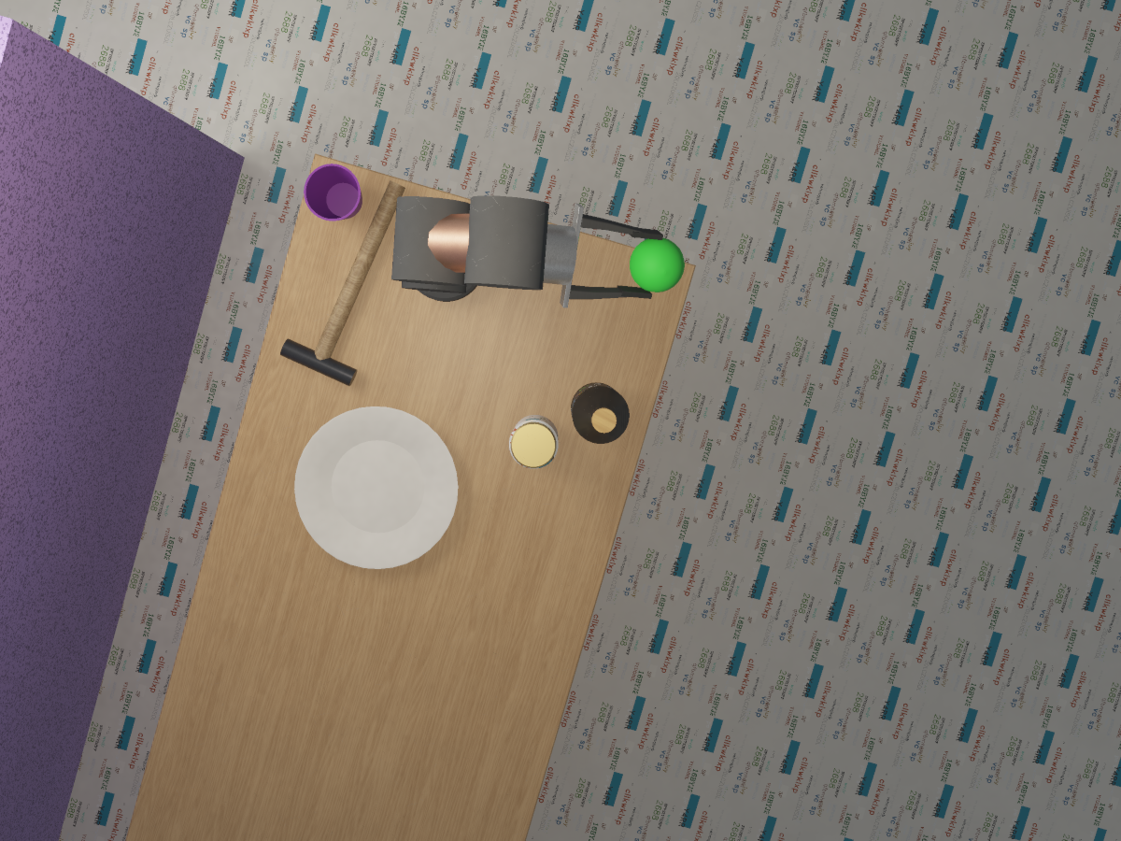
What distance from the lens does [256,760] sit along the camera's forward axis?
6.121 feet

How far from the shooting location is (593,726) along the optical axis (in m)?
2.488

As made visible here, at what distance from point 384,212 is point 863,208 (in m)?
1.063

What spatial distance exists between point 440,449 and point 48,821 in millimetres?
1231

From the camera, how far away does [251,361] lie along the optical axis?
2.441m

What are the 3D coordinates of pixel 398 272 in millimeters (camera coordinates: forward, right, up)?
(1414, -184, 168)

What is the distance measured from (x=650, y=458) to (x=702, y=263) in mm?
396

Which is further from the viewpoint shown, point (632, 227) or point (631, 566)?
point (631, 566)

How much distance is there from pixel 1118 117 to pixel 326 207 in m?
1.575

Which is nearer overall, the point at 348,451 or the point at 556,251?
the point at 556,251

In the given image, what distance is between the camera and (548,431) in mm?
1692

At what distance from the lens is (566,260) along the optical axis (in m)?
1.446

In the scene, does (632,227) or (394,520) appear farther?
(394,520)

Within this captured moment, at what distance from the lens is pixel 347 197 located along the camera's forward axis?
1.811 meters

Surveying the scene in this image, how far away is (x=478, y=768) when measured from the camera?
1.867 metres

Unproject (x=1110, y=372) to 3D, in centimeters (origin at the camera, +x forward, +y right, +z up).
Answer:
(244.8, 108.1, 9.5)

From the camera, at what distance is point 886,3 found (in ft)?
7.882
